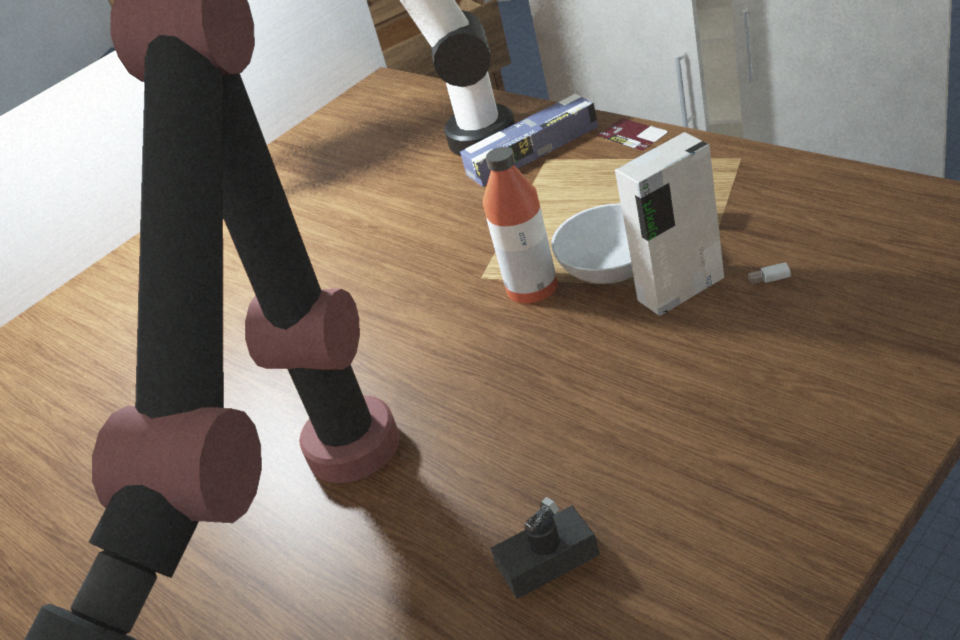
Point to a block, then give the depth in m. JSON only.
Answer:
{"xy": [549, 567], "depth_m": 0.952}

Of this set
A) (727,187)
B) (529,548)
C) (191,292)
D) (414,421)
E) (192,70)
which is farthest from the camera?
(727,187)

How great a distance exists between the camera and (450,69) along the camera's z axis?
148.8 cm

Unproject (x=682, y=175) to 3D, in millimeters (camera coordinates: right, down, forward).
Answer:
(209, -149, 1127)

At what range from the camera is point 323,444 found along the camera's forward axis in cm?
111.7

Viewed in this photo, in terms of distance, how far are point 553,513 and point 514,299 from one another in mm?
396

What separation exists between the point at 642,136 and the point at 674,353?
0.458 meters

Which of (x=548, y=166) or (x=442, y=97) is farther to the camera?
(x=442, y=97)

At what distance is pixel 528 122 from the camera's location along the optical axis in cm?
153.3

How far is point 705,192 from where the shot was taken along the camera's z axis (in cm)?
115.5

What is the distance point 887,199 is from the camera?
127.7cm

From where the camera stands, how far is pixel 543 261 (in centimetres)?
125.2

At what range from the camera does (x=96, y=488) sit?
2.370 feet

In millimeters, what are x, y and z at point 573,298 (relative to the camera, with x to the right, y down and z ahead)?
(108, -25, 1267)

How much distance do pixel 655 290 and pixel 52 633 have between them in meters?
0.721

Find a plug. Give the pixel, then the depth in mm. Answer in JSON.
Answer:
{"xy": [770, 273], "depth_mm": 1203}

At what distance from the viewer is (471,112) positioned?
154.4 centimetres

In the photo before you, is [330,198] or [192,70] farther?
[330,198]

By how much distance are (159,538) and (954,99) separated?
102.54 inches
